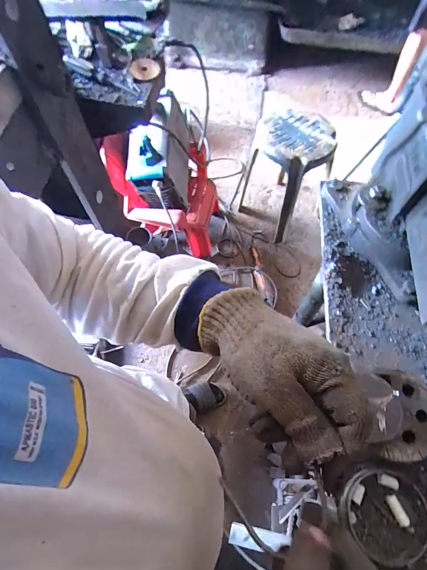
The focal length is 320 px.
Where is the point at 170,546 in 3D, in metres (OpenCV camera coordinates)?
(-0.032, 0.199, 0.215)

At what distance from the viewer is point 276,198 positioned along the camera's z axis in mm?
1731

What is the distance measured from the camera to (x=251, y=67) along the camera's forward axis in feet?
7.804

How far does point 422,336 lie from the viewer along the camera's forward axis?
424mm

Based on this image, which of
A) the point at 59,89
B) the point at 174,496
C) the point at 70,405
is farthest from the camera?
the point at 59,89

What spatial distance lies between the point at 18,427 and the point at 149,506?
10.9cm

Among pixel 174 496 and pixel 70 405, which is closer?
pixel 70 405

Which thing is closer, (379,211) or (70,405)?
(70,405)

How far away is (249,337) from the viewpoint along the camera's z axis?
21.7cm

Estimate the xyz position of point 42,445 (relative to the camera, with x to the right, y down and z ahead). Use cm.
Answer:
(-9.4, 9.1, 17.2)

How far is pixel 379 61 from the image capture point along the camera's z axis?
6.706 ft

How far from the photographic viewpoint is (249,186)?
1.738 meters

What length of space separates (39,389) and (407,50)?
7.666 ft

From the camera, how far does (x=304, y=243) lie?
1722 mm

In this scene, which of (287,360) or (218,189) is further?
(218,189)

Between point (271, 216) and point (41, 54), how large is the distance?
1215mm

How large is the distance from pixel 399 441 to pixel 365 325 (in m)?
0.165

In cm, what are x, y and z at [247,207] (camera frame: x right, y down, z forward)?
(19.2, -37.8, 173.8)

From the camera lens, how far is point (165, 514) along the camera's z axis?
0.216 m

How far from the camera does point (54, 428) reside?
18.1 cm

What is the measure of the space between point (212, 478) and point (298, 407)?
160mm

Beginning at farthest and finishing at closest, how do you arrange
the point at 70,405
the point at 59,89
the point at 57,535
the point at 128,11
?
1. the point at 128,11
2. the point at 59,89
3. the point at 70,405
4. the point at 57,535

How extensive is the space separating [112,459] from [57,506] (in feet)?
0.149
